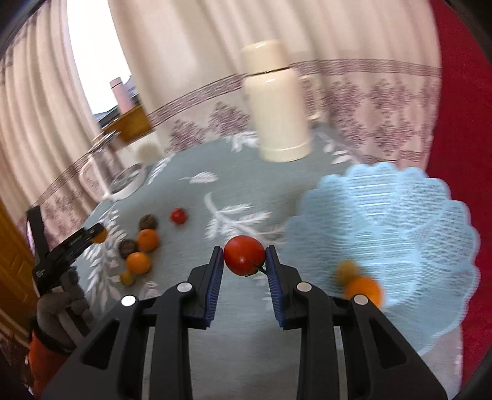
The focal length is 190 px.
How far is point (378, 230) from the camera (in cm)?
19.1
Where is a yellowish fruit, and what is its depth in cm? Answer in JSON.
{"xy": [347, 269], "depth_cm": 15.2}
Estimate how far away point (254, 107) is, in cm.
33.1
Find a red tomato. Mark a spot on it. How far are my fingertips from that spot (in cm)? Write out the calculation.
Where the fingertips would meet: pixel (245, 255), depth ≈ 12.9 cm
Red tomato: pixel (244, 254), depth ≈ 11.6 cm
Ahead = object depth - fingertip depth = 11.6 - 12.9 = -1.3 cm
Right of the fingertips ≈ -0.1 cm
Down from the fingertips ≈ -0.4 cm
Distance = √(ahead² + right² + down²) = √((-1.3)² + (-0.1)² + (-0.4)²) = 1.4 cm
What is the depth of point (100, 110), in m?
0.615
